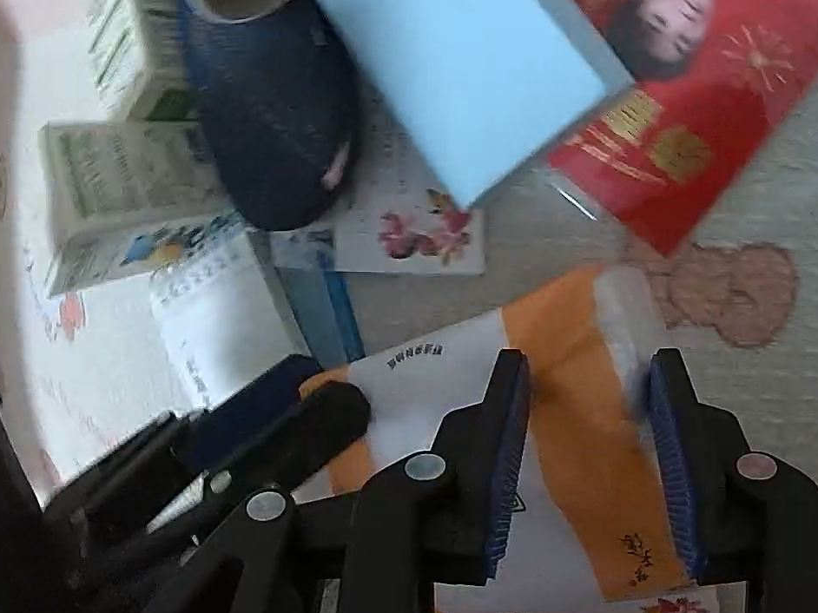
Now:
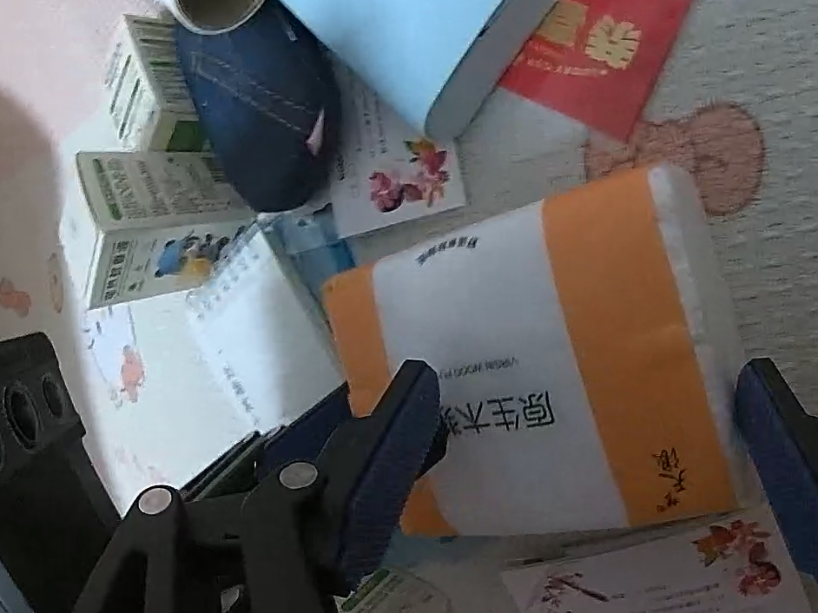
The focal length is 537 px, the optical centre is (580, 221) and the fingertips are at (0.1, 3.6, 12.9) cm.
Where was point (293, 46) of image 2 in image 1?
[318, 53]
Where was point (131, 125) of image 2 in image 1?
[112, 78]
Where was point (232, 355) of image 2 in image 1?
[196, 347]
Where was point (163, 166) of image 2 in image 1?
[140, 141]
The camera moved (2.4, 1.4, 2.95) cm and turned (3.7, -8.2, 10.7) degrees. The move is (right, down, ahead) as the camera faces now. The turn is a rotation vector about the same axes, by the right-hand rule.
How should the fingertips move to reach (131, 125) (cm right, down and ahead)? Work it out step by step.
Same point in image 1: (112, 78)
Lens distortion: too large to triangulate
Estimated depth: about 17.0 cm
Right of the camera: about -19.6 cm
Down from the camera: about -4.2 cm
Offset = (right, down, depth) - fingertips = (-19.6, -4.2, 17.0) - (0.1, 3.6, 12.9) = (-19.7, -7.8, 4.1) cm
Is that point where the fingertips would close? no
